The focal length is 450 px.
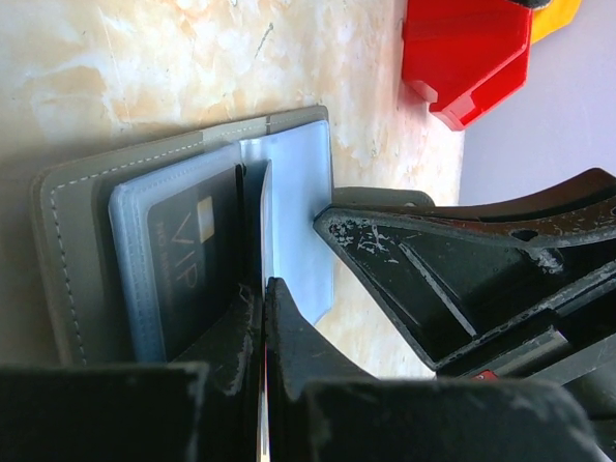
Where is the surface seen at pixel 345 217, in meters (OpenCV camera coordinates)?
(0.015, -0.006, 0.193)

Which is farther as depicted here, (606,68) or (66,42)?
(606,68)

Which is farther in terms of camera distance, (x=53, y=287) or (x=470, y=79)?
(x=470, y=79)

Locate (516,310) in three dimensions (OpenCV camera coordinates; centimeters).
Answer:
(7.9, 3.0, 18.0)

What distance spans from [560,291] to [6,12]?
7.36 inches

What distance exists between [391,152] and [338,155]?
109 millimetres

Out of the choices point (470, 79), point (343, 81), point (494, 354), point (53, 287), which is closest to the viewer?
point (53, 287)

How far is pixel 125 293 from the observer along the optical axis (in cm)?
9.9

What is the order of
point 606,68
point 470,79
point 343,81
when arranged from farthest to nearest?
point 606,68, point 470,79, point 343,81

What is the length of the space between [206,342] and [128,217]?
0.106 feet

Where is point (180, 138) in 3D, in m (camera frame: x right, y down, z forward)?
(-0.035, -0.025, 0.120)

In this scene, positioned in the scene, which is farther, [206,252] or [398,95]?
[398,95]

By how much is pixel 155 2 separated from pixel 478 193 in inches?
28.29

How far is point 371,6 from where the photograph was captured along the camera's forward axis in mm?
262

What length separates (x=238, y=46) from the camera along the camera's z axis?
5.83 inches

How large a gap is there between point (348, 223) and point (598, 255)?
0.297 feet

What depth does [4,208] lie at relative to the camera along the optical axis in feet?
0.270

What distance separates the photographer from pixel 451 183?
2.043ft

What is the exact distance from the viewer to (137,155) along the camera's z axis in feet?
0.341

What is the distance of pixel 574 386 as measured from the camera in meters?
0.187

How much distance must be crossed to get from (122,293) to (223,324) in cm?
2.4

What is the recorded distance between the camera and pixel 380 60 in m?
0.289

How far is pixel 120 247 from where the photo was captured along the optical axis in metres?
0.095
